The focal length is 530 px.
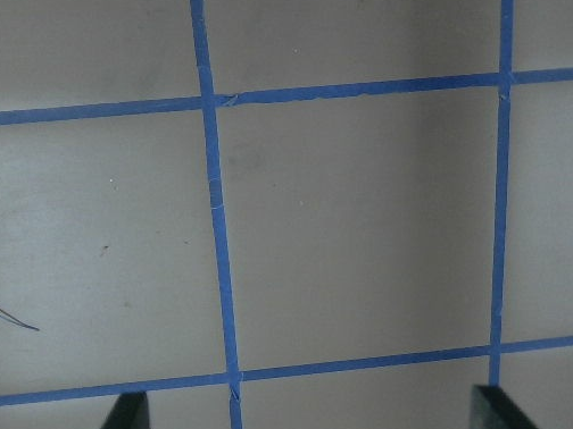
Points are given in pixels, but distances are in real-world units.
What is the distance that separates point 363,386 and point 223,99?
0.930ft

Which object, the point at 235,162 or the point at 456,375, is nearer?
the point at 235,162

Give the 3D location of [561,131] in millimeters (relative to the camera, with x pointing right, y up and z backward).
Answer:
(227, 69, -444)

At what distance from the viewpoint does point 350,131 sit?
42.5 centimetres

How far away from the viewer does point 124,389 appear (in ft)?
1.51

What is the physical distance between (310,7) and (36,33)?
20.4cm

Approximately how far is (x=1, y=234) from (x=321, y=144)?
26.6 cm

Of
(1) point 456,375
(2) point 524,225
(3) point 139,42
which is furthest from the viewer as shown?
(1) point 456,375

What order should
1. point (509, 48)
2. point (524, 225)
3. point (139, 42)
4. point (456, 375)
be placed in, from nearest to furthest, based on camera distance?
point (139, 42) < point (509, 48) < point (524, 225) < point (456, 375)

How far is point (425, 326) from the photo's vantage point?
1.561ft

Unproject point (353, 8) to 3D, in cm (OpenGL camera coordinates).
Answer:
(5.0, 15.7, -40.3)

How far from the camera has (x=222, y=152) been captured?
0.42 metres

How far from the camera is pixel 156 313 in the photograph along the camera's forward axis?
0.45 m

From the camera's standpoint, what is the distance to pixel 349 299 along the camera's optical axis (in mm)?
461

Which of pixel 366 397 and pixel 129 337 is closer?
pixel 129 337

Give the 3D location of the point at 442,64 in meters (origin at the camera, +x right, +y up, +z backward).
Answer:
(0.123, 0.119, -0.420)

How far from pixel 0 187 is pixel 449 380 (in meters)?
0.42

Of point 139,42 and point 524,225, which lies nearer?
point 139,42

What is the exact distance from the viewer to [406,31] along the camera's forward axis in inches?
16.18

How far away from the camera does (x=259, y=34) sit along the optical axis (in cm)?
40.0

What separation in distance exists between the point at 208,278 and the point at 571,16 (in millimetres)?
359

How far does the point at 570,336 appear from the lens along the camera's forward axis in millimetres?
494

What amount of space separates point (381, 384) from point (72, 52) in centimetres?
38.2
